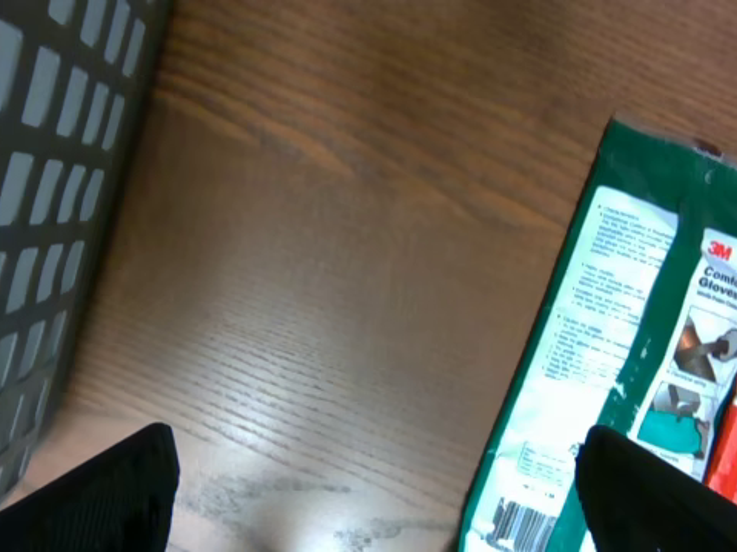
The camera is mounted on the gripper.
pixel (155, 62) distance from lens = 28.4 cm.
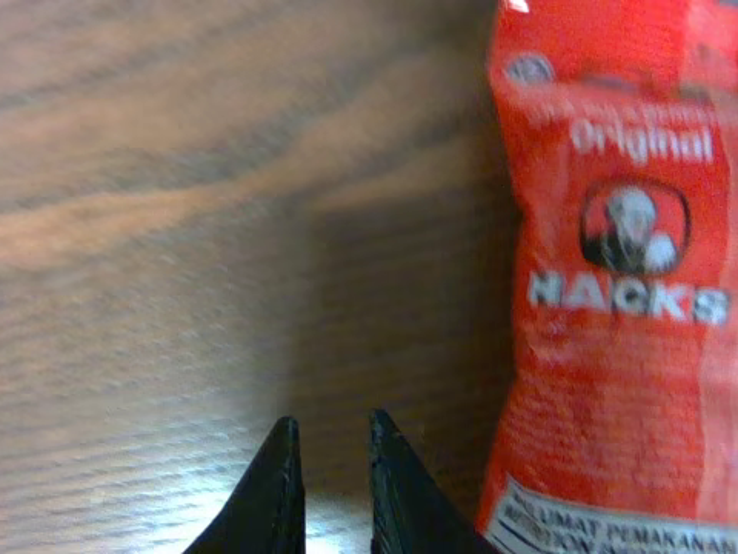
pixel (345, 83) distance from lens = 12.7 cm.
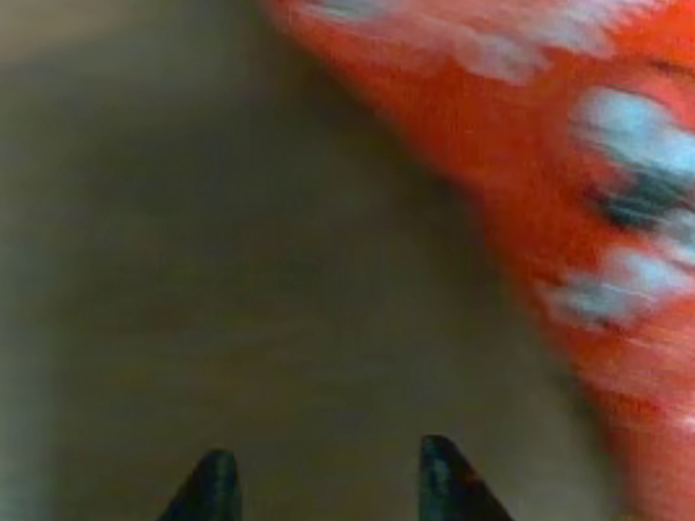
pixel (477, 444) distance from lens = 12.2 cm.
